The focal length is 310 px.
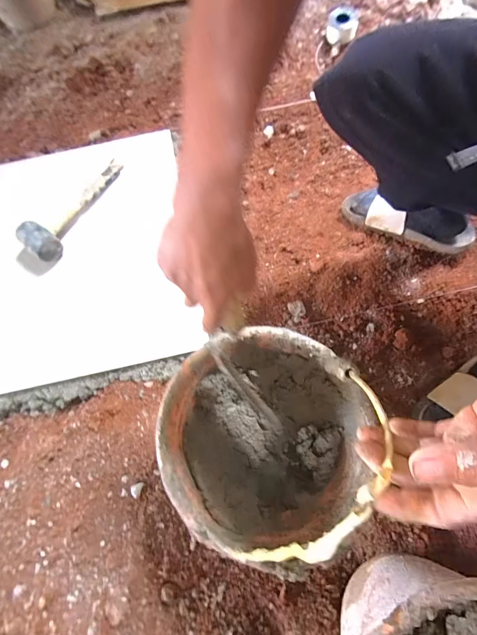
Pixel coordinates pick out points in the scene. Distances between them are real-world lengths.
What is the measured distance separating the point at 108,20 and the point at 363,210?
1106 mm

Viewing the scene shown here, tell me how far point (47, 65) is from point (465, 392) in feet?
4.723

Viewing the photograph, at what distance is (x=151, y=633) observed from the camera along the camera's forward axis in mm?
475

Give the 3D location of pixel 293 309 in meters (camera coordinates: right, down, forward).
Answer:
(0.115, -0.016, 0.644)

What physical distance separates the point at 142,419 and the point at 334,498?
365 mm

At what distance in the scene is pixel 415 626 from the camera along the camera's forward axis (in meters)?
0.313

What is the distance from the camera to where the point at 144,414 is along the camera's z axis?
593 mm

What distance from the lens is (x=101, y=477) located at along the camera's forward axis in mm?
560

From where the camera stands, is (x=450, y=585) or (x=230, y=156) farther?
(x=450, y=585)

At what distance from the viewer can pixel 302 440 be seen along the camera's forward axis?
0.476m

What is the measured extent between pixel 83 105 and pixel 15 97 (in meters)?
0.221

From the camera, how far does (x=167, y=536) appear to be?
20.35 inches

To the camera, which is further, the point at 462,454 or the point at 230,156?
the point at 230,156

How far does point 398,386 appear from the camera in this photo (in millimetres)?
584

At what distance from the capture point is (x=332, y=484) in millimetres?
429

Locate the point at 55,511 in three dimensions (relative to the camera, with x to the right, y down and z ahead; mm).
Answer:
(-322, 341, 538)

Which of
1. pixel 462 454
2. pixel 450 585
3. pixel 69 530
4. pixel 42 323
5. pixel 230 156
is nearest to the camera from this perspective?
pixel 462 454

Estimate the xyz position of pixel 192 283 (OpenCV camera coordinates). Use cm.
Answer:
(-3.9, -2.9, 25.8)

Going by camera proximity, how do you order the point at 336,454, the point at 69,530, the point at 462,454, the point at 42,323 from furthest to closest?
the point at 42,323 > the point at 69,530 > the point at 336,454 > the point at 462,454

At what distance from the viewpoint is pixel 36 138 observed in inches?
33.82

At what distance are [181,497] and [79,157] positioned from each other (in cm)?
84.3

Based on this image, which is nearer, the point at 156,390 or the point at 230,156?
the point at 230,156

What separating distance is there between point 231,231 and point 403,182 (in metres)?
0.337
